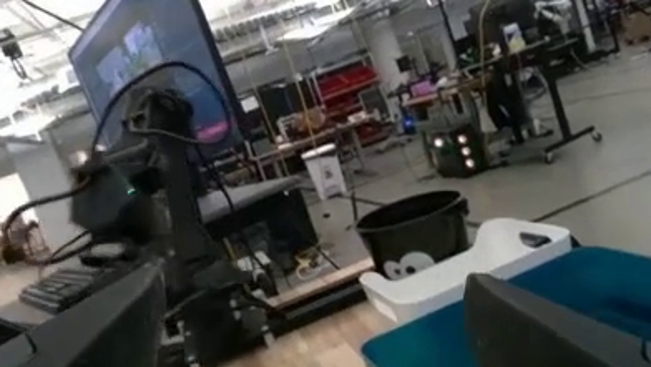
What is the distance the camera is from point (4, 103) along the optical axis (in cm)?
443.9

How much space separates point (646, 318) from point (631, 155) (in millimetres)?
4243

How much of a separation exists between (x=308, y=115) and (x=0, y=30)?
2.805 m

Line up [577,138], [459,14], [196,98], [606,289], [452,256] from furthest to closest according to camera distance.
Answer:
[459,14]
[577,138]
[196,98]
[452,256]
[606,289]

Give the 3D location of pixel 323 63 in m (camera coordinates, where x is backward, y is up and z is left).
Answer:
(-5.318, 1.154, 0.041)

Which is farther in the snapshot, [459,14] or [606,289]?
[459,14]

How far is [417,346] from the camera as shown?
0.510 m

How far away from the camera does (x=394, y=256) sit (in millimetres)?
692

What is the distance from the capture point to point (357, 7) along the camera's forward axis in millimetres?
5245

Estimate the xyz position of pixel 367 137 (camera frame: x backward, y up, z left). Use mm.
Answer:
(-5575, 465, -408)

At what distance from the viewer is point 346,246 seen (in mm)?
4214

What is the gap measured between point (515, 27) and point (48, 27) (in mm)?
4086

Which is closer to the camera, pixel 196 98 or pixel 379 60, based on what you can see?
pixel 196 98

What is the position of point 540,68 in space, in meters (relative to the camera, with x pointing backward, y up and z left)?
(-5.108, 1.021, -1.902)

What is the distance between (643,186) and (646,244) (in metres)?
0.969

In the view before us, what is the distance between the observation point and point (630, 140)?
4678 millimetres

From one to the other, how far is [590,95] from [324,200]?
2.981 meters

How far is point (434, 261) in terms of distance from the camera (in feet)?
2.244

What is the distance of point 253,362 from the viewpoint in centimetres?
69.3

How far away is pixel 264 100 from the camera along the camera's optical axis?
16.888ft

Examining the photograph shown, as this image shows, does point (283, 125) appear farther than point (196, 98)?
Yes

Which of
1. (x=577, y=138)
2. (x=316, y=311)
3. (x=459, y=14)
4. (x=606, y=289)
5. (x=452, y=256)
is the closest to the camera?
(x=606, y=289)

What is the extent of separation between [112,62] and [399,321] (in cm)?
102.8
